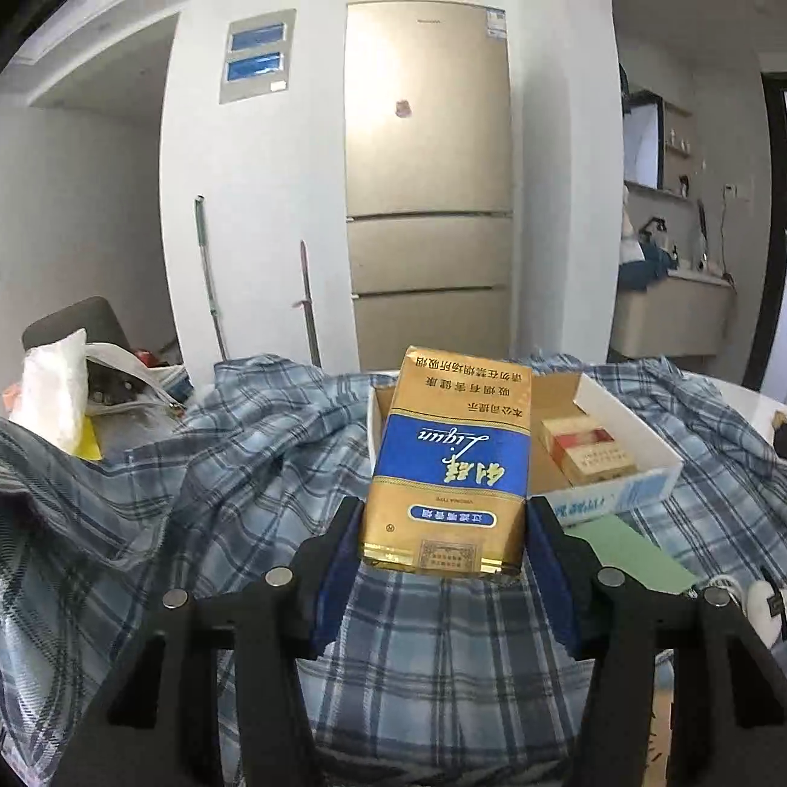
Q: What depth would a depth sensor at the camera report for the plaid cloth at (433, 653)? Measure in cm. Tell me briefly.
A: 17.1 cm, roughly.
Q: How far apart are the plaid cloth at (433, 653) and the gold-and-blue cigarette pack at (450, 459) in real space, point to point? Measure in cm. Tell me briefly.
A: Around 12.8 cm.
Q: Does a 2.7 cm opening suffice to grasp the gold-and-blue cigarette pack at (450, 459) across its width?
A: No
